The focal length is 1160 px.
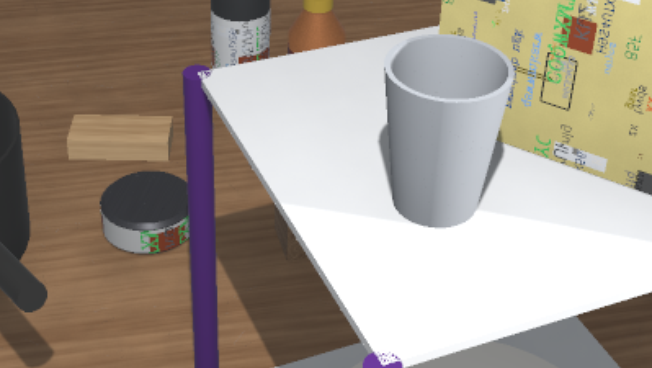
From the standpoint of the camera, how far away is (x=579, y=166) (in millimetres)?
662

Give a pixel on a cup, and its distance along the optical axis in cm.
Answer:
(443,130), 57.1 cm

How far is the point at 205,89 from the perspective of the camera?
2.375ft

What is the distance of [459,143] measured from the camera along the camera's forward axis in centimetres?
57.7

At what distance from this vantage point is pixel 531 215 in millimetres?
630

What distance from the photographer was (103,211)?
1.030 m

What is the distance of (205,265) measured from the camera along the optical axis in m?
0.820
